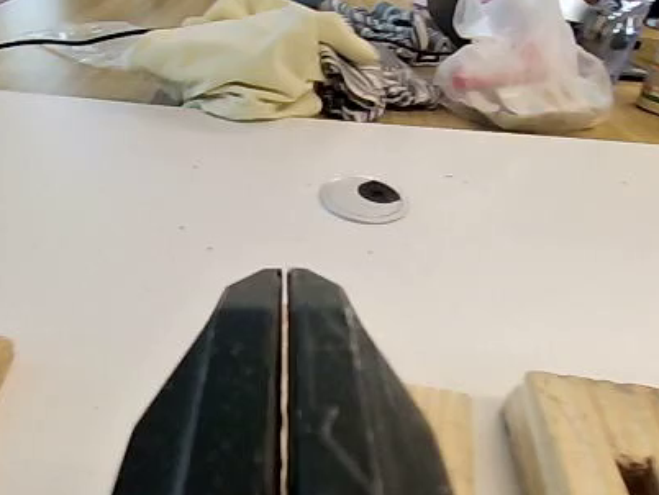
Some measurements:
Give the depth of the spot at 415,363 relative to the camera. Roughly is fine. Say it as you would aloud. Twenty-two centimetres.
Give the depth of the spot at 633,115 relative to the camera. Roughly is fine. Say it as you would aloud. Fifty-six centimetres.
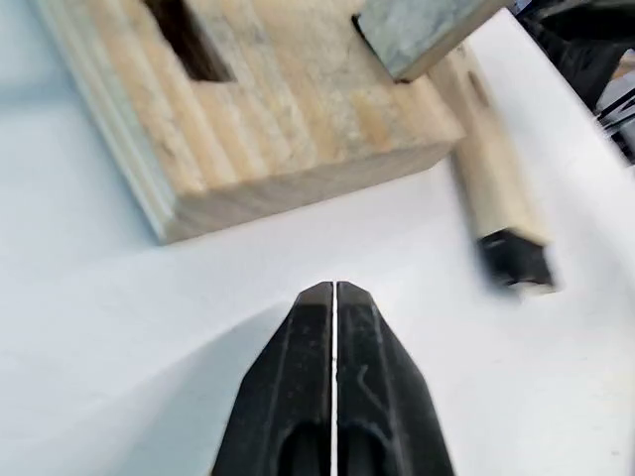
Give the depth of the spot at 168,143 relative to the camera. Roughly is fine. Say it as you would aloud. Seven centimetres.
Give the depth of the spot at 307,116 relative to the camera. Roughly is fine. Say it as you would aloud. Ten centimetres.
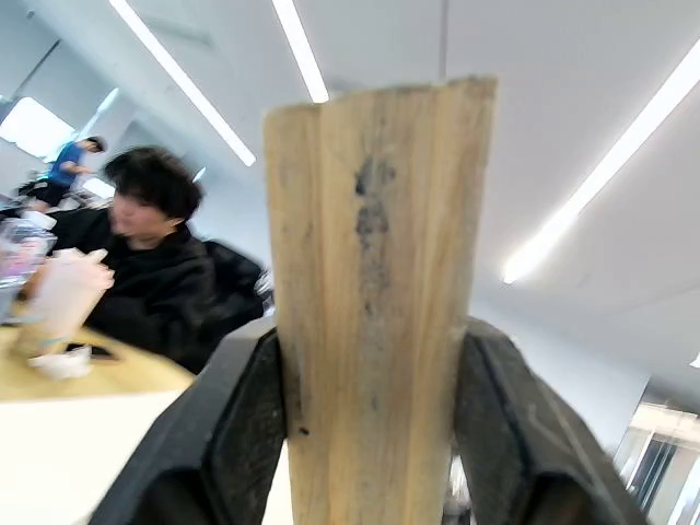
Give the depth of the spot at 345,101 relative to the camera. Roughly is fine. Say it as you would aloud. Six centimetres.
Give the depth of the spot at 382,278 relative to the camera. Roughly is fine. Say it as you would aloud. Seven centimetres.
